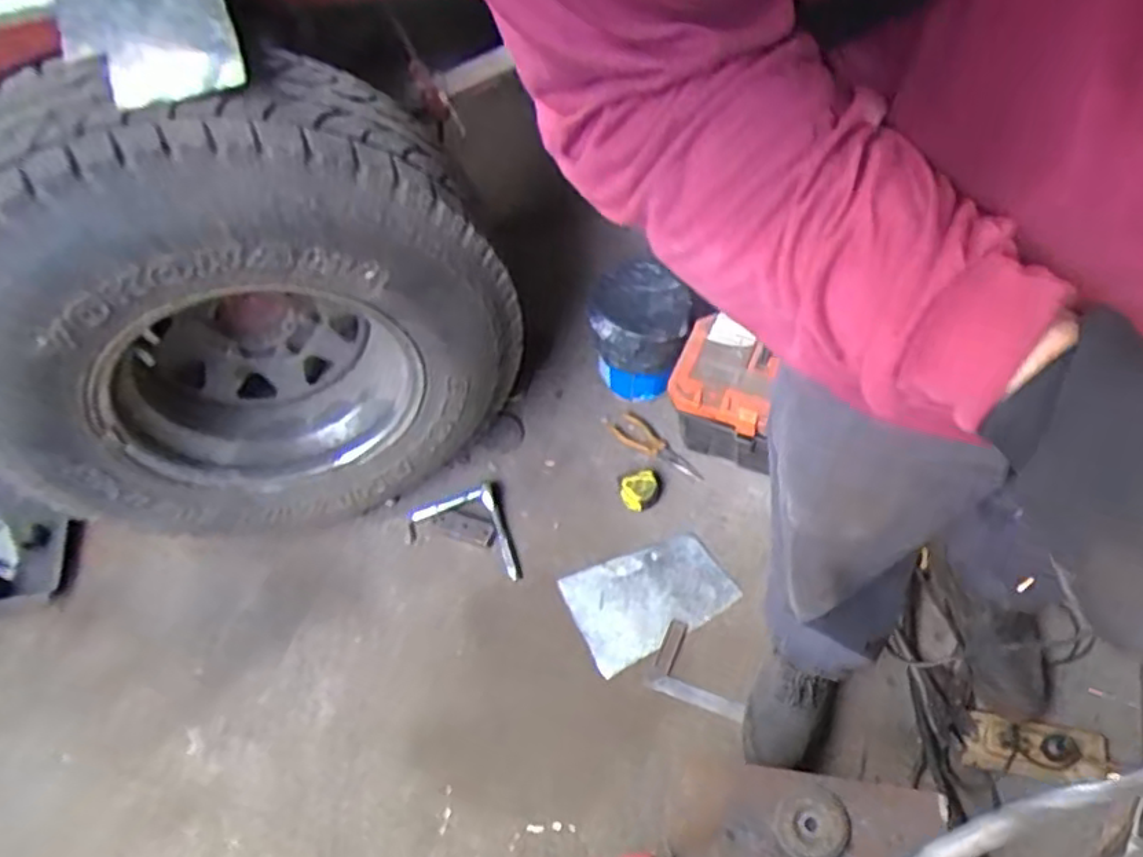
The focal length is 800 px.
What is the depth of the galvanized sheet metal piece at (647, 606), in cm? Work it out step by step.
Edge pixels: (579, 634), (720, 564)
True size ≈ 26.3 cm
Apparent size = sqrt((720 - 579)^2 + (634 - 564)^2) = 157 px
Distance = focal length * true size / apparent size = 800 * 26.3 / 157 = 134.0 cm
